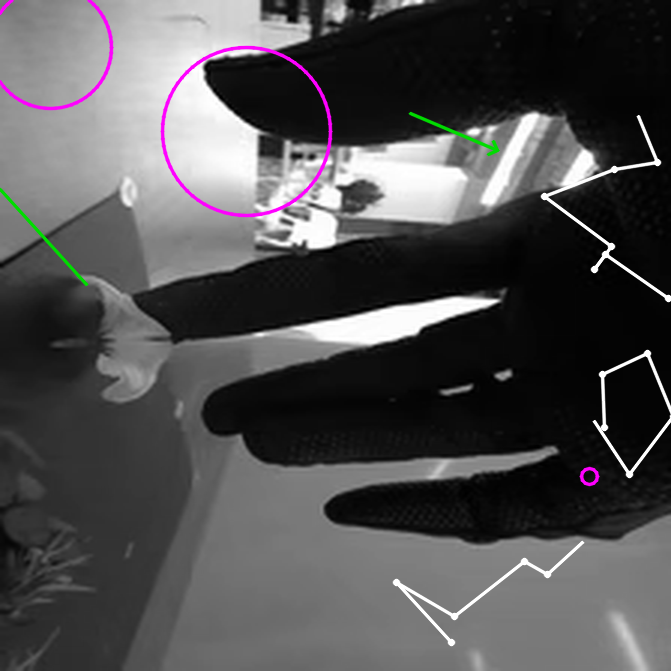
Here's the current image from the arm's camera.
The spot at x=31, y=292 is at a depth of 11.6 cm.
